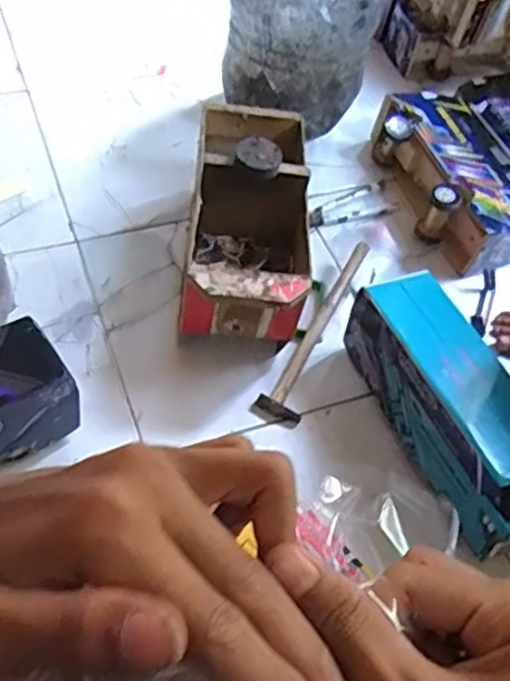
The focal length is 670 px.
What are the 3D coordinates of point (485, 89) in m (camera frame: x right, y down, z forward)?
(0.431, -0.470, 1.278)

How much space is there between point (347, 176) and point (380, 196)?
0.073 metres

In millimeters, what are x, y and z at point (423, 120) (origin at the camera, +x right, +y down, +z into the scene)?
(290, -379, 1170)

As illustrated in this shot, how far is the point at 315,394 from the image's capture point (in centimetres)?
98.4

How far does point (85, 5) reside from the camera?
1.411 meters

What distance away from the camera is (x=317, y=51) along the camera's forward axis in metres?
1.078

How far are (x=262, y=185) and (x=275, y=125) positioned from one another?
0.523 feet

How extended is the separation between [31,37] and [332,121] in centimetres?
65.1

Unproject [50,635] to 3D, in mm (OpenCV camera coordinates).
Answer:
(-57, 82, 182)

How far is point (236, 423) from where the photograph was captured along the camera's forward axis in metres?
0.945

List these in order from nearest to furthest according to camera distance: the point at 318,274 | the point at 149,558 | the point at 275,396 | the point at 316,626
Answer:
the point at 149,558 < the point at 316,626 < the point at 275,396 < the point at 318,274

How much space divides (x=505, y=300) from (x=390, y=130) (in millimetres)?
366

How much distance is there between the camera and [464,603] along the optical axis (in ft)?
0.718

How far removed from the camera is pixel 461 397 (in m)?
0.805

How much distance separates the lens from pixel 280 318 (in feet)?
3.136

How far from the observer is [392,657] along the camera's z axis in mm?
206

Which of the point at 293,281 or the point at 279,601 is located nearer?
the point at 279,601

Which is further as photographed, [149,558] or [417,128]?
[417,128]

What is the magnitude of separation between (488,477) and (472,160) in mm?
600

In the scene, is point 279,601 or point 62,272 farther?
point 62,272

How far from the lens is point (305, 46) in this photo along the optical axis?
107.0 centimetres

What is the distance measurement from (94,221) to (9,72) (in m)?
0.569

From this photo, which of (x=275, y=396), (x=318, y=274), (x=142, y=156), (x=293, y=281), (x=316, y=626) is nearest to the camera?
(x=316, y=626)
